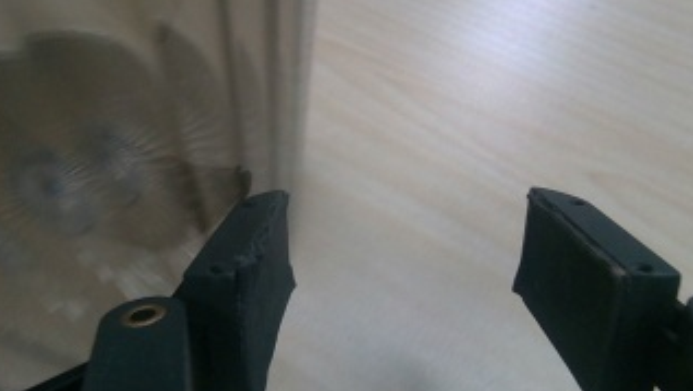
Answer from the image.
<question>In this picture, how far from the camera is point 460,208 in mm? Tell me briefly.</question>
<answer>Looks like 180 millimetres.</answer>
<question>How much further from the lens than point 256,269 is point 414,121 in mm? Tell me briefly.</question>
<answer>Around 125 millimetres, I think.</answer>
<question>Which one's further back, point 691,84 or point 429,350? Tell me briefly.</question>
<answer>Point 691,84, I'd say.</answer>
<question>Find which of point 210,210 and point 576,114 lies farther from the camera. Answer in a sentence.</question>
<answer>Point 576,114, it's more distant.</answer>
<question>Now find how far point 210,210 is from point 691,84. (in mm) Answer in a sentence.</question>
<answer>It's about 235 millimetres.</answer>
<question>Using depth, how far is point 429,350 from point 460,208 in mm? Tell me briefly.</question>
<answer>About 55 millimetres.</answer>
